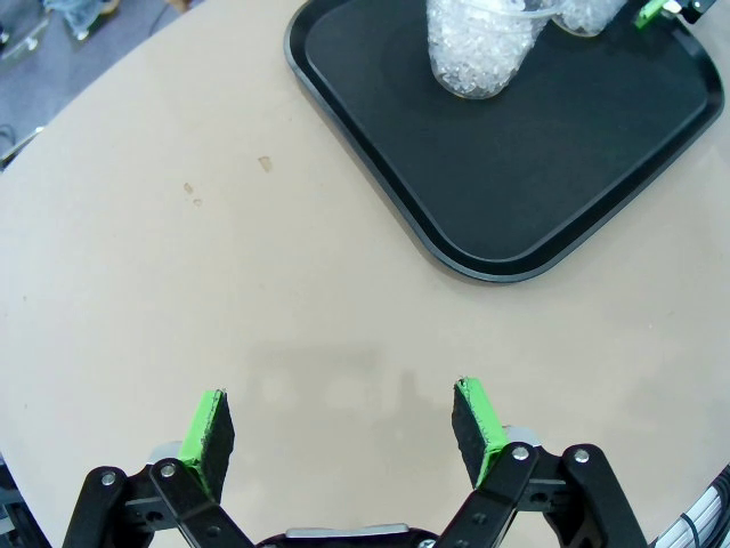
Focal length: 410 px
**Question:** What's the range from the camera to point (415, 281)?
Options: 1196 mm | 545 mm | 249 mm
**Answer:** 249 mm

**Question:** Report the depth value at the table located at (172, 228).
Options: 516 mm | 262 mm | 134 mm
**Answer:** 262 mm

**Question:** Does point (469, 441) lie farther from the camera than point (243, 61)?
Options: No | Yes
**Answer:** No

